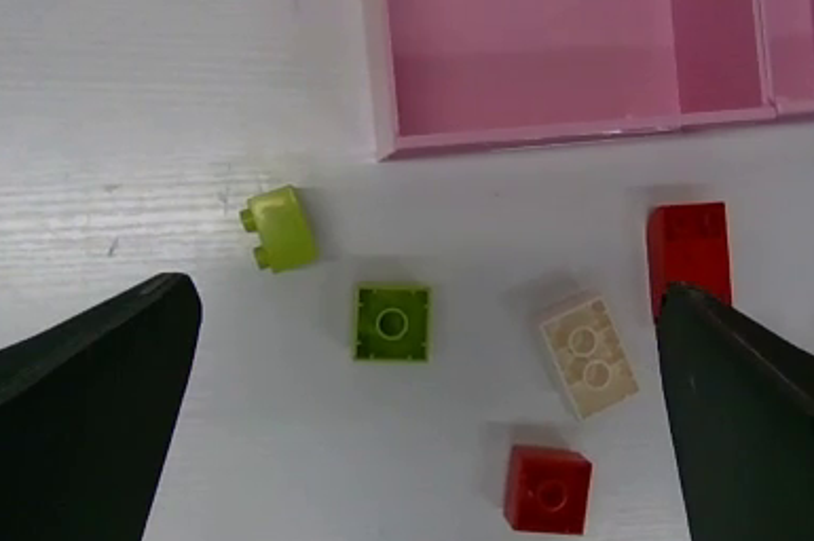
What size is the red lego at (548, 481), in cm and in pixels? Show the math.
Actual span: about 3.6 cm
Endpoints: (543, 531), (552, 449)
Span in pixels = sqrt((552 - 543)^2 + (531 - 449)^2) = 82 px
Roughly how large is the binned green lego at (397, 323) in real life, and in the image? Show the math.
Actual span: about 3.2 cm
Endpoints: (354, 323), (430, 323)
Span in pixels = 430 - 354 = 76 px
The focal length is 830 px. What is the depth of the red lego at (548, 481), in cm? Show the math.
Depth = focal length * actual span / span in pixels = 830 * 3.6 / 82 = 36.4 cm
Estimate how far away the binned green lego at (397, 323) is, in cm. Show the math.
Depth = focal length * actual span / span in pixels = 830 * 3.2 / 76 = 34.9 cm
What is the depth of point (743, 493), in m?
0.105
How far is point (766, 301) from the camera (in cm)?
39.9
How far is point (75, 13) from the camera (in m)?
0.346
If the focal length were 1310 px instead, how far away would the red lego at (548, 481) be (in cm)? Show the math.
Depth = focal length * actual span / span in pixels = 1310 * 3.6 / 82 = 57.5 cm
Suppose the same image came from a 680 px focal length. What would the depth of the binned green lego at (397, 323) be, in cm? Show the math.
Depth = focal length * actual span / span in pixels = 680 * 3.2 / 76 = 28.6 cm
